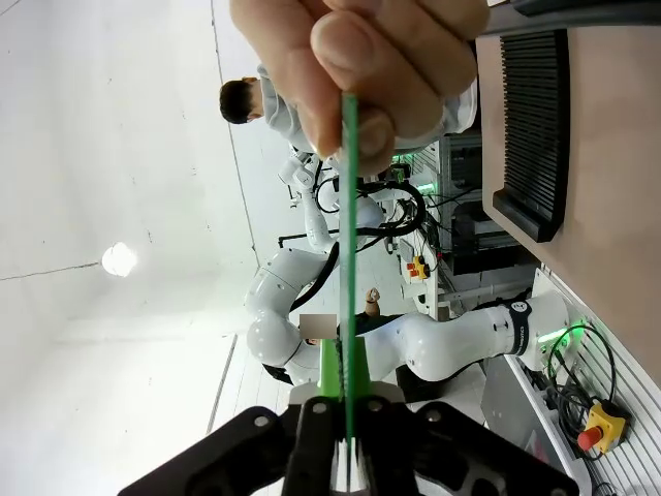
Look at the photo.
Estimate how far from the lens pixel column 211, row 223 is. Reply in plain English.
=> Pixel column 211, row 223 sits 5.287 metres from the camera.
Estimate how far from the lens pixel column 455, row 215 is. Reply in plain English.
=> Pixel column 455, row 215 sits 2.057 metres from the camera.
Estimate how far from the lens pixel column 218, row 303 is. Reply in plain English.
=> Pixel column 218, row 303 sits 4.934 metres from the camera.
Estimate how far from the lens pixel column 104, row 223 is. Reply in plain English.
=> Pixel column 104, row 223 sits 4.998 metres from the camera.
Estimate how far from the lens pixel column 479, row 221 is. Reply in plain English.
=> Pixel column 479, row 221 sits 2.055 metres from the camera.
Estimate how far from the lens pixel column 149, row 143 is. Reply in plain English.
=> Pixel column 149, row 143 sits 4.574 metres from the camera.
